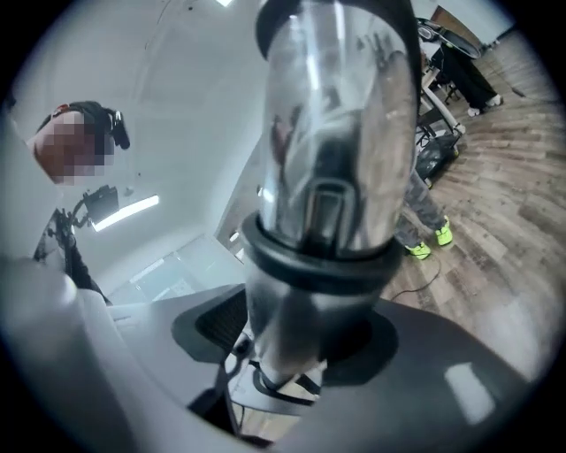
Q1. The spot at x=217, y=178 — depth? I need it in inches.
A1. The spot at x=217, y=178 sits about 102.4in away.

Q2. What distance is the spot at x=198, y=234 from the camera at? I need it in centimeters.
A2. Depth: 331.6cm.

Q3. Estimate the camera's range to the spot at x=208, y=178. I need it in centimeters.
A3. Maybe 268.0cm.

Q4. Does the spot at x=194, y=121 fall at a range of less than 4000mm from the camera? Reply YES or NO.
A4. YES.

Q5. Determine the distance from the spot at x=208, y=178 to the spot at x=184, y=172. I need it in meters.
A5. About 0.800m, straight-line.

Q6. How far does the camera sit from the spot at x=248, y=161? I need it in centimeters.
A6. Estimated at 224.4cm.

